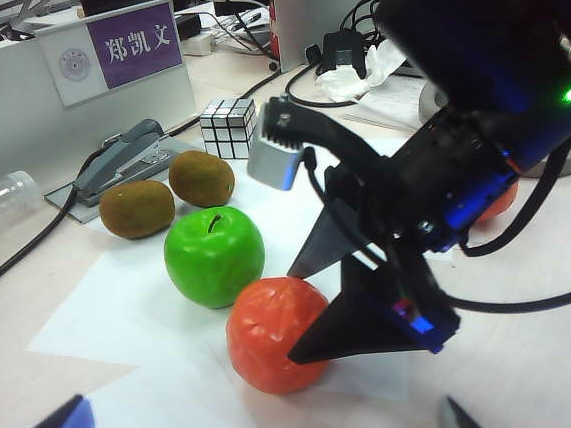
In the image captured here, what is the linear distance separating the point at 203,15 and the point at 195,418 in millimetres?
923

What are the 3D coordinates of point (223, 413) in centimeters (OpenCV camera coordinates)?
(-4.1, 13.4, 30.6)

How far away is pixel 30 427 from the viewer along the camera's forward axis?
0.315 meters

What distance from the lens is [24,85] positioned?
515 mm

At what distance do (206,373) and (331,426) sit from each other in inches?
3.91

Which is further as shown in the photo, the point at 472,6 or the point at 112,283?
the point at 112,283

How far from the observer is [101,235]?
1.593 ft

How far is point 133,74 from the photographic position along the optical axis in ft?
1.988

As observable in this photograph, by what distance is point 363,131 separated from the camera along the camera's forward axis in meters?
0.617

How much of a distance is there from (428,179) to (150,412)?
240 mm

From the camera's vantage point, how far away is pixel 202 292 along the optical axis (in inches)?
13.94

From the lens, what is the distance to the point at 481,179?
0.728ft

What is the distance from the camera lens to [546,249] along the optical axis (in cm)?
39.7

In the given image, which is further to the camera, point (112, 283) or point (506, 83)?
point (112, 283)

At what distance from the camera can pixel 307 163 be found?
9.08 inches

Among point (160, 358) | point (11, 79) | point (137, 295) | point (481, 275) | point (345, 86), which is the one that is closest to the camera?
point (160, 358)

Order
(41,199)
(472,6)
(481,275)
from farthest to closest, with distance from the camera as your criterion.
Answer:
(41,199)
(481,275)
(472,6)

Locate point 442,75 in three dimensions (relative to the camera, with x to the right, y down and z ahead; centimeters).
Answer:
(7.3, -6.4, 20.9)

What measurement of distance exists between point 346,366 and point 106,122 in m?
0.453

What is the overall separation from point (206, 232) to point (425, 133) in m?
0.189

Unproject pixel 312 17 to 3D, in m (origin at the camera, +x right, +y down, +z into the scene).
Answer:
(0.050, -0.362, 0.844)

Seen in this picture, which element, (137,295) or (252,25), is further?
(252,25)

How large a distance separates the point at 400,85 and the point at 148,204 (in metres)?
0.460
